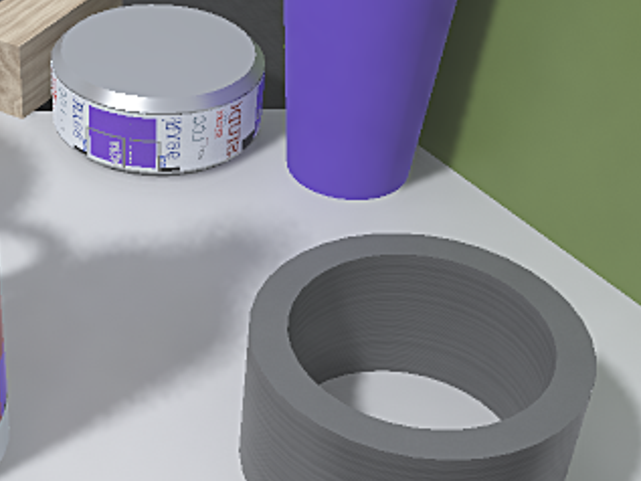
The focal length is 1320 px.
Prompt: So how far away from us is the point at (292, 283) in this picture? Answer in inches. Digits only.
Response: 15.3

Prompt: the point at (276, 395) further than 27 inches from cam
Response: No.

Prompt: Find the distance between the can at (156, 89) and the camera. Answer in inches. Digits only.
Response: 19.6

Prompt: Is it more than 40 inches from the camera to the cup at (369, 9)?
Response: No.

